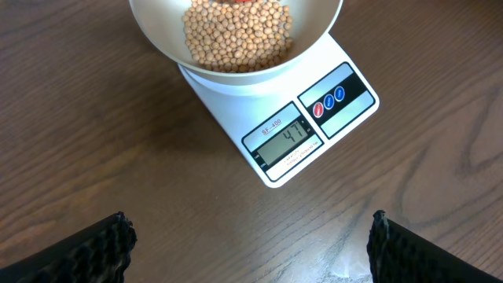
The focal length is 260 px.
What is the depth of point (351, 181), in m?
0.269
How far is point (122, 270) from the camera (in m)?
0.095
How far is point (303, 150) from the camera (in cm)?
25.9
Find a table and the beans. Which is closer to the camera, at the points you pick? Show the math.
Table: pixel (95, 158), depth ≈ 26.8 cm
Beans: pixel (236, 35), depth ≈ 24.2 cm
Depths: 24.2 < 26.8
Closer to the camera: beans
